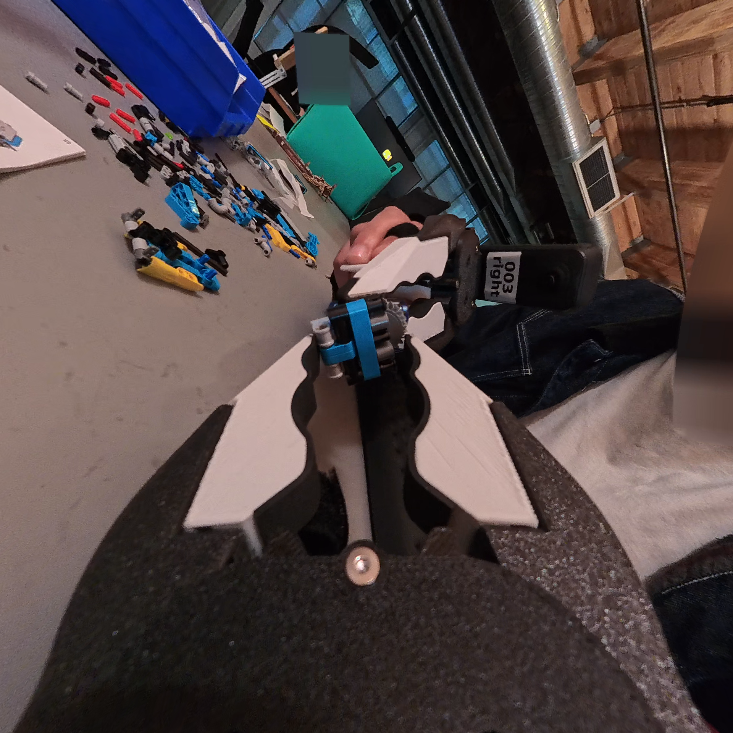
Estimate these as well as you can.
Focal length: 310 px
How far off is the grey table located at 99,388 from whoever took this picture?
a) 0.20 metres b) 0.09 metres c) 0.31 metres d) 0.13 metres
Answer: d
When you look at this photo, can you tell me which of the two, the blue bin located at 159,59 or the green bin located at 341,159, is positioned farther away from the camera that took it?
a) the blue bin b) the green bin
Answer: b
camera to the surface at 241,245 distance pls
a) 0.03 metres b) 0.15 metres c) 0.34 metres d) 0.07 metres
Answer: c
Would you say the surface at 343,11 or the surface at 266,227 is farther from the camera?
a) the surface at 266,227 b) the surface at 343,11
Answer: b
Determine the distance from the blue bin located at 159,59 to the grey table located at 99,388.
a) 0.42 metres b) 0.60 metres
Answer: a
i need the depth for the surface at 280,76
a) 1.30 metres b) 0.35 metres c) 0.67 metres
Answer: a
